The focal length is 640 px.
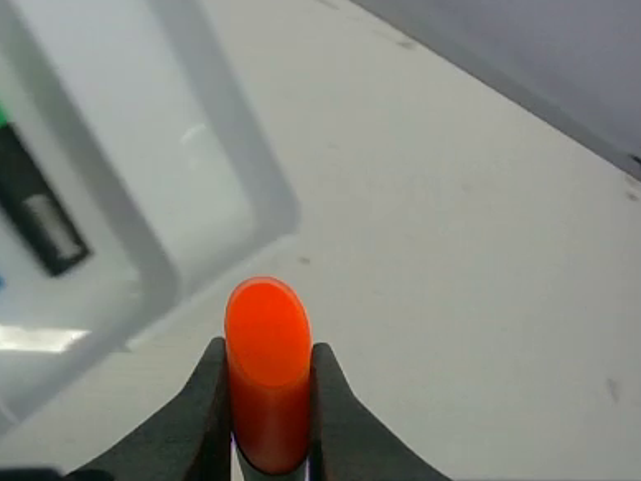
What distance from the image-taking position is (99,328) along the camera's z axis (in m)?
0.33

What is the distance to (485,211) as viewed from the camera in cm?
57.1

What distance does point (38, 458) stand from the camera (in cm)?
29.9

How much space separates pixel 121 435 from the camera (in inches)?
12.92

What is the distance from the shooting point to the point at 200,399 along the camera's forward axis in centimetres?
11.0

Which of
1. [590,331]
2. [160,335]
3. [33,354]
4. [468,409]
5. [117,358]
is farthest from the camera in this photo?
[590,331]

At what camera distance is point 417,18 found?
1.810 feet

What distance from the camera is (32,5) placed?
0.33 meters

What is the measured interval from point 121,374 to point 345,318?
0.542 ft

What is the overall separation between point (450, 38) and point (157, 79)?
30.6 centimetres

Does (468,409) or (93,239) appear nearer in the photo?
(93,239)

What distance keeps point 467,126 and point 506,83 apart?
0.09 meters

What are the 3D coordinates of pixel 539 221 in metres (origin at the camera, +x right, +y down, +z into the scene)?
(0.212, -0.018, 0.629)

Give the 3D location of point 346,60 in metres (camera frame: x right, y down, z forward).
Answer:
(0.019, -0.133, 0.485)

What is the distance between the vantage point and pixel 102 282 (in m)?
0.33

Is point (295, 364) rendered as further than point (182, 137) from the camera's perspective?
No

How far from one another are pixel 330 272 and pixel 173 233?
12.2 centimetres

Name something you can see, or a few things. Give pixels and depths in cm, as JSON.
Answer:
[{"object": "tray", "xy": [239, 132], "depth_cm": 37.9}, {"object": "orange highlighter", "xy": [267, 363], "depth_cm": 12.5}]
